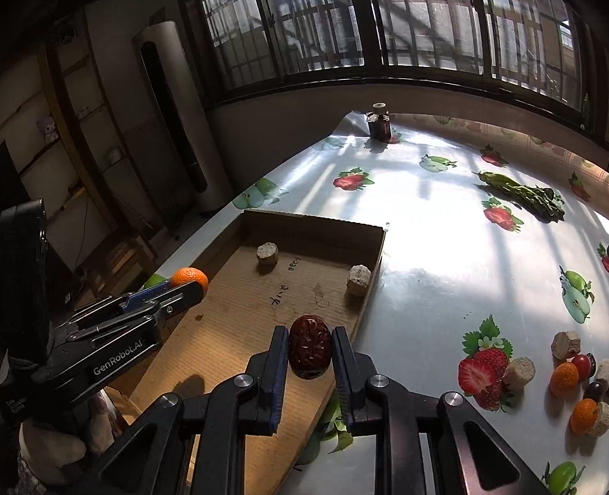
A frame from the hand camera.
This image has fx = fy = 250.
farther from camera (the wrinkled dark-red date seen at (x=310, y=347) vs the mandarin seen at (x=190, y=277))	the mandarin
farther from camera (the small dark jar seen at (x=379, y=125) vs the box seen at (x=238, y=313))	the small dark jar
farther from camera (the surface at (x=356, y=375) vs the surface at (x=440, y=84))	the surface at (x=440, y=84)
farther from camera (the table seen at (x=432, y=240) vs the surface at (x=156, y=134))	the surface at (x=156, y=134)
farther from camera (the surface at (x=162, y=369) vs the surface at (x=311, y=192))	the surface at (x=311, y=192)
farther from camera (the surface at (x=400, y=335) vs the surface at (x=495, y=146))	the surface at (x=495, y=146)
